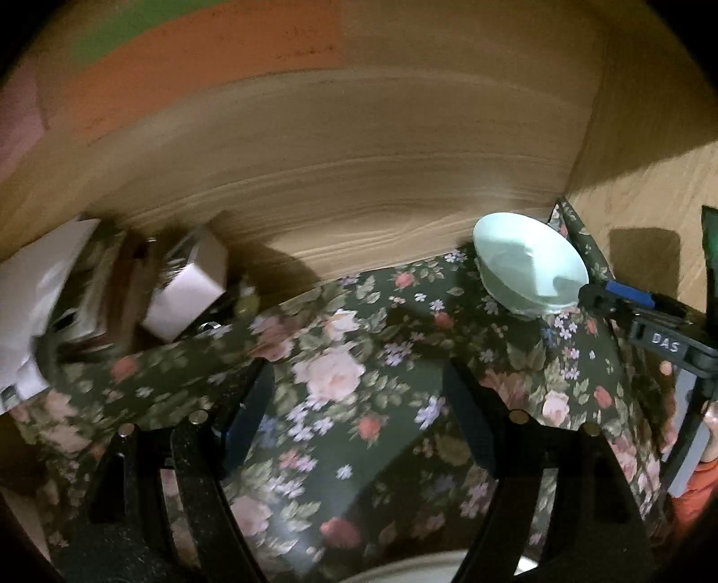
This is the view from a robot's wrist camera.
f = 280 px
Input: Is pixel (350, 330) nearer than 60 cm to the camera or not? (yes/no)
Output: yes
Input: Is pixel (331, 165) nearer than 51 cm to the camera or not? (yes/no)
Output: yes
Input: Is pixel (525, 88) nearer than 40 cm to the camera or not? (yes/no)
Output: yes
